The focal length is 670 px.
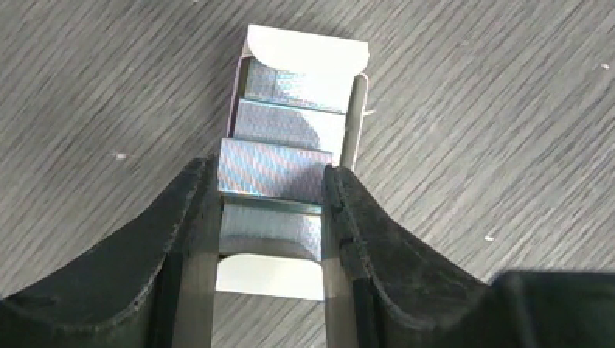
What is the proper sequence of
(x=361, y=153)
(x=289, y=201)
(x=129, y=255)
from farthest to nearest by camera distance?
(x=361, y=153), (x=289, y=201), (x=129, y=255)

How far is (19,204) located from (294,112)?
0.241 feet

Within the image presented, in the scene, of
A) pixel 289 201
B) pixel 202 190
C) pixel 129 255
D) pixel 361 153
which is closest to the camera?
pixel 129 255

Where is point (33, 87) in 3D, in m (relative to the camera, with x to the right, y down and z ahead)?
(-0.068, -0.021, 0.161)

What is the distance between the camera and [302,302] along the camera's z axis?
18.6cm

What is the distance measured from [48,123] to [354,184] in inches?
3.21

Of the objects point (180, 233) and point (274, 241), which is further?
point (274, 241)

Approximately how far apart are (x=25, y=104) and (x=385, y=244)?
10.7 cm

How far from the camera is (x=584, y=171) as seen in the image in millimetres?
189

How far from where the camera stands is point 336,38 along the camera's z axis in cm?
17.0

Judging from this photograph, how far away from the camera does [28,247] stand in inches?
6.72

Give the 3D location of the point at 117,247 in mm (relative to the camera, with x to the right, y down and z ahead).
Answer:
(-27, 10, 96)

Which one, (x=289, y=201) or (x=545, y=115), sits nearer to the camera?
(x=289, y=201)

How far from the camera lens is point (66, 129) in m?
0.165

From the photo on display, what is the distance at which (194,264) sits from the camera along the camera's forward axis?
0.107 metres

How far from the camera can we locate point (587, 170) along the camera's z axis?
0.189 m

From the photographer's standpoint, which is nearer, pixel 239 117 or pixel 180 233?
pixel 180 233

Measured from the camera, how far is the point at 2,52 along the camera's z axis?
15.8 cm

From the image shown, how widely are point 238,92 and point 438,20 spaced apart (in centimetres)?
5.6

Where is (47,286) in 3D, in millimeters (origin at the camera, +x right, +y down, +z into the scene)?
(-31, 13, 81)

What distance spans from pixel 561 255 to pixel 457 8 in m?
0.076

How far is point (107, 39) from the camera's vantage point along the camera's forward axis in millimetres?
161
